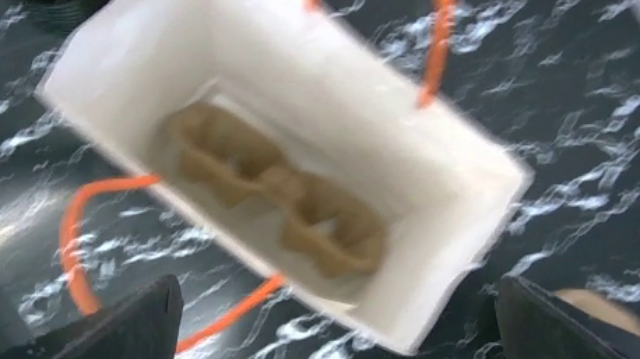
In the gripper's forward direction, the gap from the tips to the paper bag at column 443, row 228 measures 13.4cm.
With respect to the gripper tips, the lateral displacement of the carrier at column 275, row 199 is 5.4cm left.
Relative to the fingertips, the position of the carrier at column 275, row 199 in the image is higher.
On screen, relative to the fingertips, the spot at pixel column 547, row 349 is lower.
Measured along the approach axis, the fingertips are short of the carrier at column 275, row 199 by 22.4cm.
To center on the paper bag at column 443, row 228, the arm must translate right.
